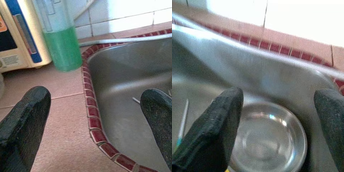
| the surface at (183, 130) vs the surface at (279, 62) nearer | the surface at (279, 62) |
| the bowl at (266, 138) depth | 11.8 in |
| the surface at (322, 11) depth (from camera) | 10.3 in |
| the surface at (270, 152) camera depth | 11.1 in |
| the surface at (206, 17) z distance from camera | 12.6 in |
